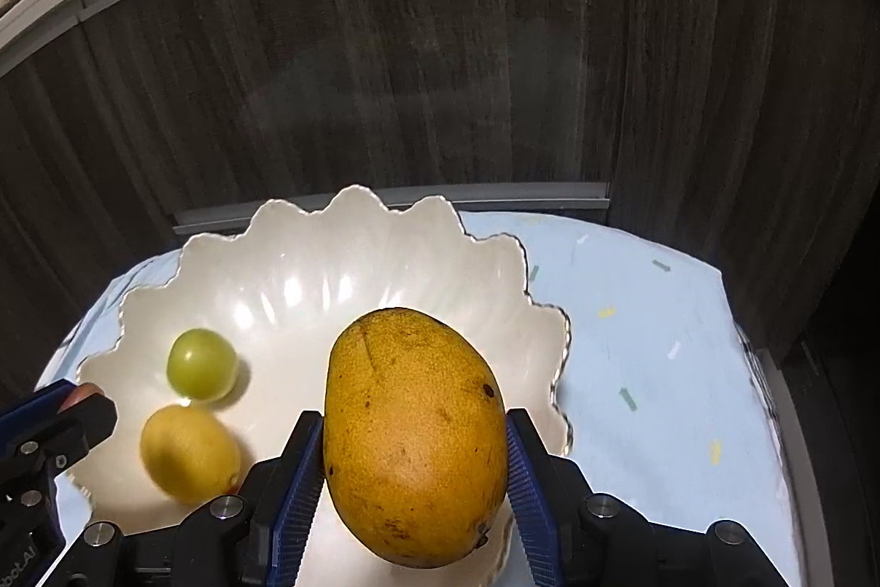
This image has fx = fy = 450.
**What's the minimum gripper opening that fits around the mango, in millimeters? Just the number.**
45

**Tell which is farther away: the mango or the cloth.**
cloth

